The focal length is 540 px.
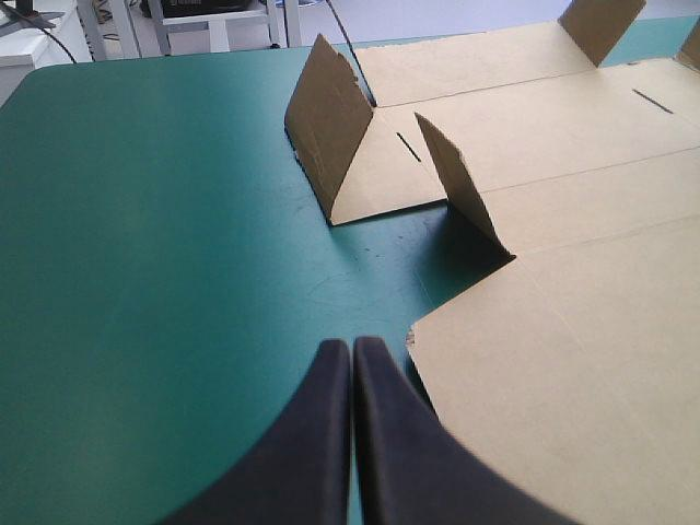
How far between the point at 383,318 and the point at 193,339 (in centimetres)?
12.3

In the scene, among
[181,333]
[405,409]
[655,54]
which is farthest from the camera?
[655,54]

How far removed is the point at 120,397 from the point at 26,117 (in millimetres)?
411

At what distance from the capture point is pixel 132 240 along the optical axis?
0.43m

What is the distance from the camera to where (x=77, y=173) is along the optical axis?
19.75 inches

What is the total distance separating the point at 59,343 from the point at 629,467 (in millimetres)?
336

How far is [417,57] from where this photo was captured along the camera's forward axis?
685 mm

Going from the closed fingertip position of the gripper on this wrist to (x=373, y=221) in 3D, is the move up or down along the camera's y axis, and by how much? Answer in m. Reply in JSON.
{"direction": "up", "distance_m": 0.043}

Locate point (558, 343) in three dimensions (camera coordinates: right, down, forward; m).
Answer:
(0.131, 0.067, 0.335)

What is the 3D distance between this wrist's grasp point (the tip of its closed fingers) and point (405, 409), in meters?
0.04

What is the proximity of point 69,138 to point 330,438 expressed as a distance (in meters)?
0.56

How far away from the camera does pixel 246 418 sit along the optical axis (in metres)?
0.30

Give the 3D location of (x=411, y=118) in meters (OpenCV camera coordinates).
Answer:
(0.069, -0.123, 0.566)

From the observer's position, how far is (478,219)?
411 millimetres

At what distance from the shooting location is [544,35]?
28.52 inches

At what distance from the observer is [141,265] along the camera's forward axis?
0.40m

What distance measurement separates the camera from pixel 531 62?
66.1 centimetres

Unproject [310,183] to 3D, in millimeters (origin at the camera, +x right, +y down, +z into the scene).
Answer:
(-32, -47, 482)

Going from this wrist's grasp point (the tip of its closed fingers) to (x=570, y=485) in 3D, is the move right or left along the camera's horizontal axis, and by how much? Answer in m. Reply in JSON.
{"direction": "right", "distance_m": 0.109}

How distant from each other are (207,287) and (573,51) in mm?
553

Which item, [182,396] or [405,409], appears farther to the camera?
[182,396]

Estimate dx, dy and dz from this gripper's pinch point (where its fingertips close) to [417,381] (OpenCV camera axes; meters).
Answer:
(0.041, 0.054, 0.199)

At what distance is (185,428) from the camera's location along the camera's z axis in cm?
30.0

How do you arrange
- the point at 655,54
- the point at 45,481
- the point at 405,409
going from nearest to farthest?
the point at 405,409, the point at 45,481, the point at 655,54

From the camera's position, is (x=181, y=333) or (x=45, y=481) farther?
(x=181, y=333)

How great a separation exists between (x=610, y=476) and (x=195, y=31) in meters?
1.64

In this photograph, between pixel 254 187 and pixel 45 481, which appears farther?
pixel 254 187
